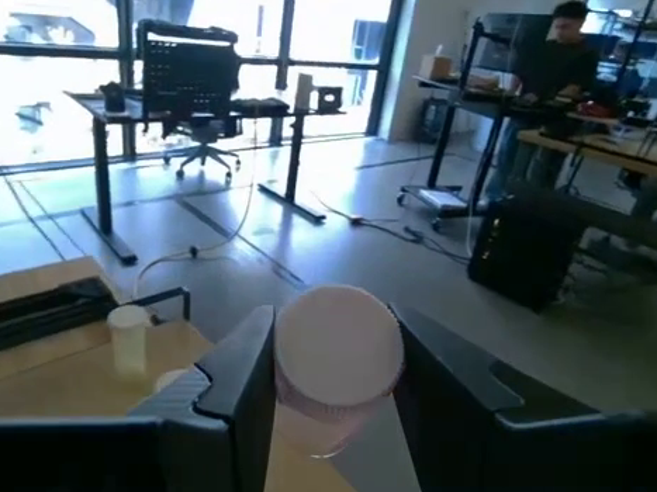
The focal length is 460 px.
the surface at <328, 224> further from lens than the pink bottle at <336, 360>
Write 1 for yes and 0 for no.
1
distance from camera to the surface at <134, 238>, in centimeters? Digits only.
257.4
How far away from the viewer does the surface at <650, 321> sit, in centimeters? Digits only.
264.8
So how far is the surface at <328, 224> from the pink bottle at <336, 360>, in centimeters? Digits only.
312.7
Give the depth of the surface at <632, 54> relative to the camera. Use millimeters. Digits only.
3745
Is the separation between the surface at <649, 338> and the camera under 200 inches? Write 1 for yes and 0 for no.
1
